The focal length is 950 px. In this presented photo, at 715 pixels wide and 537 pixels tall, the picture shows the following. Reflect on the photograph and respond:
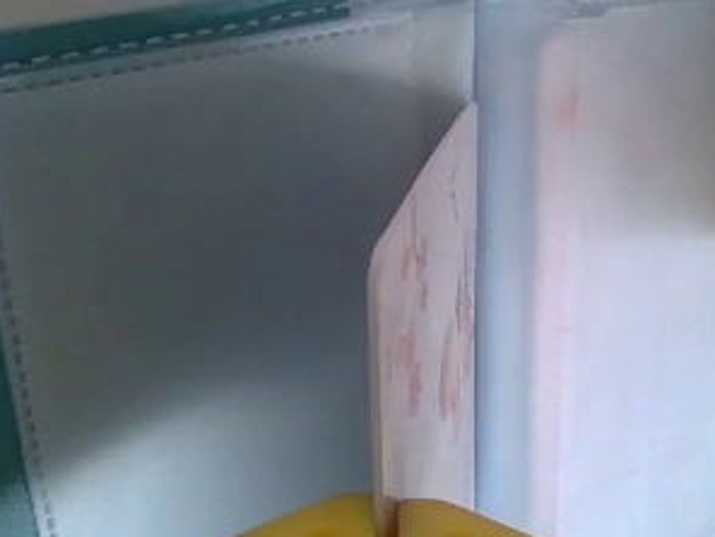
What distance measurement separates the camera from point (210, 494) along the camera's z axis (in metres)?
0.129

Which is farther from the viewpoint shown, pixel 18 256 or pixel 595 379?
pixel 595 379

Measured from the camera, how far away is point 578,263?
13.4 cm

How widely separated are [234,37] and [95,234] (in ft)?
0.091

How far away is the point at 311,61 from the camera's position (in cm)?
11.2

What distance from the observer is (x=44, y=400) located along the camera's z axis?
11.5 centimetres

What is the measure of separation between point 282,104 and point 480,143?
0.095 feet

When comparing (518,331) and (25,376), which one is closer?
(25,376)

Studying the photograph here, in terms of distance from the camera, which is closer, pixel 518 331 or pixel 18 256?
pixel 18 256

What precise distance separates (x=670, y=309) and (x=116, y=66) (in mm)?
90

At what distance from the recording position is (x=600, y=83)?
0.125 m

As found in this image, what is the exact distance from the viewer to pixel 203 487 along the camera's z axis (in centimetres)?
12.8

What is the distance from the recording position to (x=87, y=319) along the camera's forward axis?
0.370ft

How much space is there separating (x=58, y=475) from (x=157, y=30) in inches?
2.20

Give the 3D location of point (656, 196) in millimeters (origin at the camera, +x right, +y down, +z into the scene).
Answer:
(43, -10, 135)

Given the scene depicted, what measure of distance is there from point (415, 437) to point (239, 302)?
0.028 m

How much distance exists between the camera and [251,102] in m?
0.111

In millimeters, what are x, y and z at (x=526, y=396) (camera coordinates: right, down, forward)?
(25, 18, 140)

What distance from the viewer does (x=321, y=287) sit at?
0.407ft

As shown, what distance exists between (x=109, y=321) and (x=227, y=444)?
0.080 feet

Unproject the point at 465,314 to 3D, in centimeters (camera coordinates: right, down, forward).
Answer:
(1.5, 0.6, 13.1)
